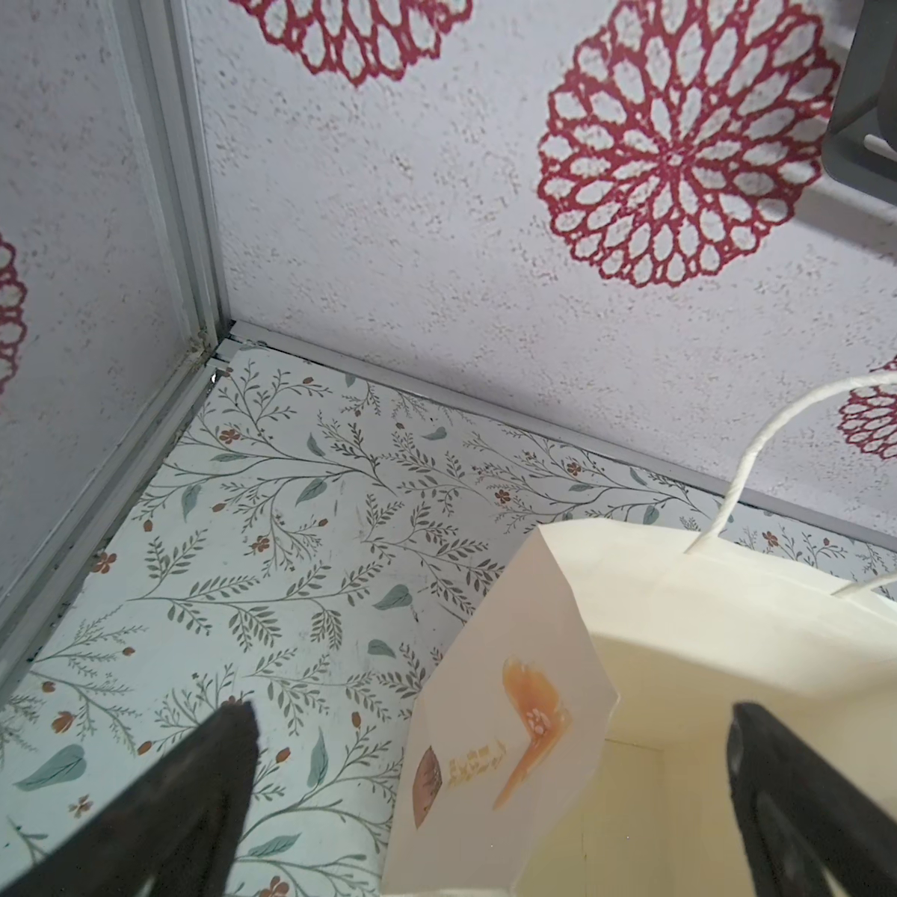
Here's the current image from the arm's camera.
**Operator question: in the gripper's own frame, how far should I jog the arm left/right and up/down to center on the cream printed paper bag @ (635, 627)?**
right by 7.1 cm, then down by 9.2 cm

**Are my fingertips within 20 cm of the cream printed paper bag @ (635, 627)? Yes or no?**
yes

